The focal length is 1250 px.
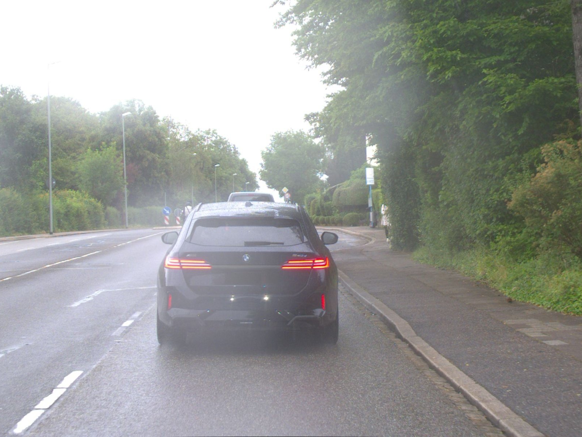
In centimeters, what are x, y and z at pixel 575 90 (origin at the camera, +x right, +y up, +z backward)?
(435, 194, -1911)

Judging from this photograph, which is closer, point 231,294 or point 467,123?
point 231,294

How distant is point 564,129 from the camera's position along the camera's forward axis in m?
19.3

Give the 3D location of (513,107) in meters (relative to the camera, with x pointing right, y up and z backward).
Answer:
(3.19, 1.58, -17.91)

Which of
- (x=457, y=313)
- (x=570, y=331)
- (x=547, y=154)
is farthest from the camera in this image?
(x=547, y=154)

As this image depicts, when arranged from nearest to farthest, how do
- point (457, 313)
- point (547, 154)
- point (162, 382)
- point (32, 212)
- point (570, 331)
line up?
1. point (162, 382)
2. point (570, 331)
3. point (457, 313)
4. point (547, 154)
5. point (32, 212)

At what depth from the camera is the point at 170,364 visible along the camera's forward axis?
38.3ft

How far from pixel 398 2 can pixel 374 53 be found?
1424 mm

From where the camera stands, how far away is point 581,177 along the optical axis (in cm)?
1577

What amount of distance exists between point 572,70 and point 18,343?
33.0 ft

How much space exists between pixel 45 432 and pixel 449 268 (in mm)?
16903

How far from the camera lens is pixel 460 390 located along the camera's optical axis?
10.4 m

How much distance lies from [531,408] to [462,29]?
1127 cm

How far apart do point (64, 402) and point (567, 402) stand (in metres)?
3.79

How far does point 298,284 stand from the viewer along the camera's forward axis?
11834 millimetres

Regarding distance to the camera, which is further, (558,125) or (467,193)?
(467,193)

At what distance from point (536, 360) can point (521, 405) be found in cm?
207

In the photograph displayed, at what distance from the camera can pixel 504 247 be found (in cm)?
1966

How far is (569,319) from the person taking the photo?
14.5 metres

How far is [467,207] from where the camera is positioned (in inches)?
1003

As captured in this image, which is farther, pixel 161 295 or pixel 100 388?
pixel 161 295

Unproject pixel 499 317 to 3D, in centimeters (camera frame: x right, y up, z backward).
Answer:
(250, -118, -1500)

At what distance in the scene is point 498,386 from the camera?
1001 cm
